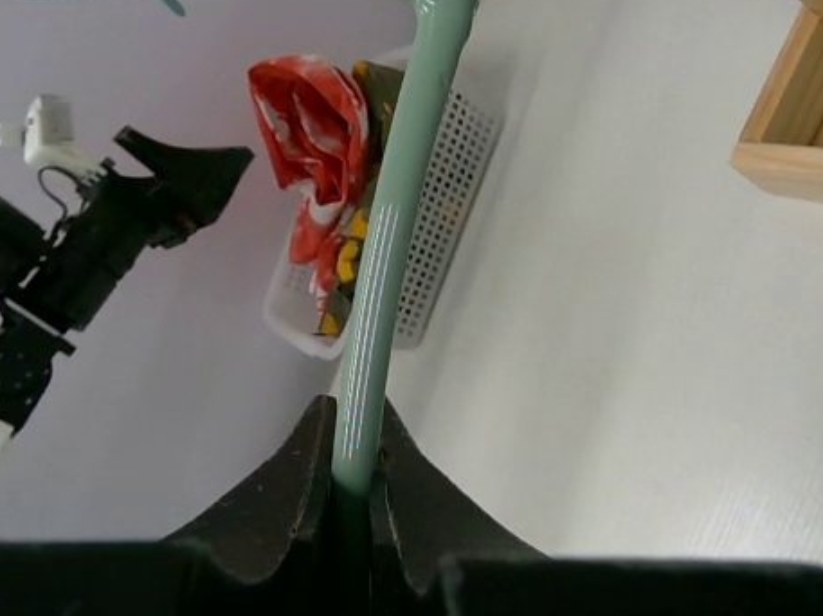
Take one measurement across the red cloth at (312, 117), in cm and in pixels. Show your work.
Actual size ≈ 15.9 cm
Endpoints: (298, 56), (338, 222)
Apparent size = √((338 − 298)² + (222 − 56)²) = 171 px
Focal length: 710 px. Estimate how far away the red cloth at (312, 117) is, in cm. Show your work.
Distance from the camera = focal length × actual size / apparent size = 710 × 15.9 / 171 = 66.0 cm
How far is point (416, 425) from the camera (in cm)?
71.9
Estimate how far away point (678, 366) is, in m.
0.48
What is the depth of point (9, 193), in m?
0.77
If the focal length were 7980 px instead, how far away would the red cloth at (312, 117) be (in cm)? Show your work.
Distance from the camera = focal length × actual size / apparent size = 7980 × 15.9 / 171 = 742.0 cm
